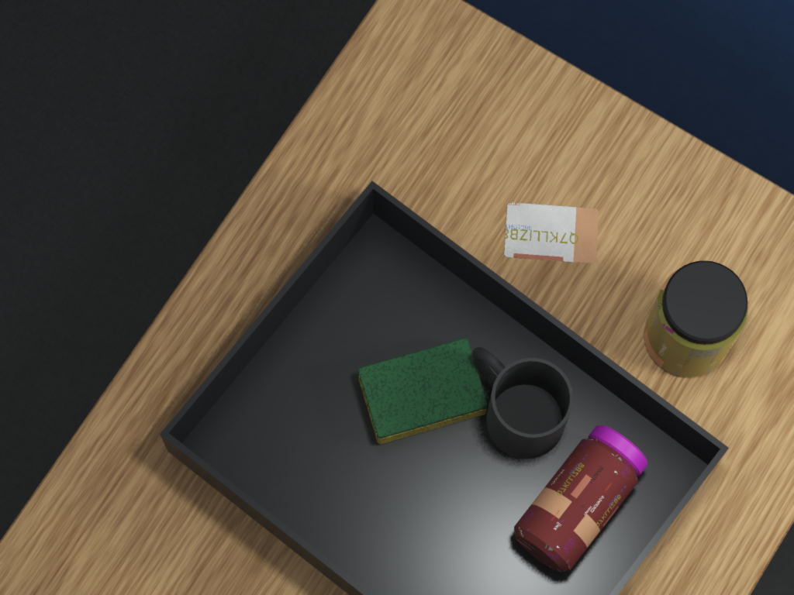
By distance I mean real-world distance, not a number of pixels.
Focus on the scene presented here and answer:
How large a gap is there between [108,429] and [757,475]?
59.4 centimetres

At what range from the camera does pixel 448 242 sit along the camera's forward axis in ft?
6.362

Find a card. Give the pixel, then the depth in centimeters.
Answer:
(551, 232), 202.0 centimeters

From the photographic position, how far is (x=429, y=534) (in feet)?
6.360

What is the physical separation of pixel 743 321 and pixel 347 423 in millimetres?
370

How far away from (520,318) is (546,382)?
7.0cm

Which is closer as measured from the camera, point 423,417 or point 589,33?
point 423,417

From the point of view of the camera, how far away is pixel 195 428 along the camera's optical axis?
1.964 meters

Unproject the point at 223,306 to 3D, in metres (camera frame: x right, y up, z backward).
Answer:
(-0.161, -0.008, -1.999)

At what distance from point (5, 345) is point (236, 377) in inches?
30.68

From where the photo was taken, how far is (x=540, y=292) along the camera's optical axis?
200.5cm

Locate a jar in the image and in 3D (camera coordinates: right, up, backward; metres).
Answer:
[696, 318], at (0.260, -0.019, -1.869)

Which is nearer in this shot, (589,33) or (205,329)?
(205,329)

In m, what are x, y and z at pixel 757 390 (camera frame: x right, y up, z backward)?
(0.332, -0.085, -1.981)

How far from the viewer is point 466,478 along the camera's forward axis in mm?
1953

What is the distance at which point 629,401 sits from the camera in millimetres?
1961

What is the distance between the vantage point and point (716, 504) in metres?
1.951

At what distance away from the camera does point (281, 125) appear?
2.760 metres
